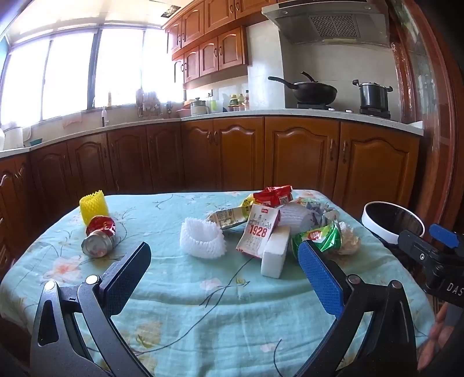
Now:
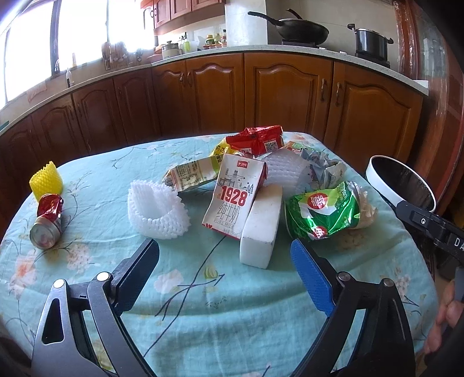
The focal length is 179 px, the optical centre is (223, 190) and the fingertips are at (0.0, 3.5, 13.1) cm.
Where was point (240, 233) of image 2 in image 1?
[262, 253]
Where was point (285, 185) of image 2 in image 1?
[293, 225]
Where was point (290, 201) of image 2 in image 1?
[296, 236]
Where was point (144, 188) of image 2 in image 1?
[196, 223]
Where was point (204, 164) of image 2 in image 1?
[236, 211]
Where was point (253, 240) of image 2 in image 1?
[271, 254]
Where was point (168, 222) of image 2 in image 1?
[214, 245]
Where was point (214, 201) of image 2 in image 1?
[245, 234]
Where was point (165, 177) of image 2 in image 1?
[208, 219]
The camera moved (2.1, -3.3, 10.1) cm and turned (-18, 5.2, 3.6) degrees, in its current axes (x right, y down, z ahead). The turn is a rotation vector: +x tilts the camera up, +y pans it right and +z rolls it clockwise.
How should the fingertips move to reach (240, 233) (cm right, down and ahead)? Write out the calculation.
Same point in image 1: (262, 253)
Lens distortion: too large to triangulate
Depth: about 17.7 cm
Right of the camera = (x - centre x) * depth / focal length = (240 - 223) * 17.7 / 179 = 1.7 cm
Down from the camera = (y - centre y) * depth / focal length = (233 - 190) * 17.7 / 179 = 4.3 cm
From the fingertips = (right, down, depth) - fingertips = (1.7, 4.3, 17.7) - (0.0, 3.5, 13.1) = (1.7, 0.8, 4.6) cm
Between the fingers? no
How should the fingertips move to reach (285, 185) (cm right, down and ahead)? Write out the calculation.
Same point in image 1: (293, 225)
Lens distortion: too large to triangulate
Depth: about 20.4 cm
Right of the camera: about 7.4 cm
Down from the camera: about -0.7 cm
From the fingertips = (right, down, depth) - fingertips = (7.4, -0.7, 20.4) - (0.0, 3.5, 13.1) = (7.4, -4.2, 7.3) cm
Between the fingers? no
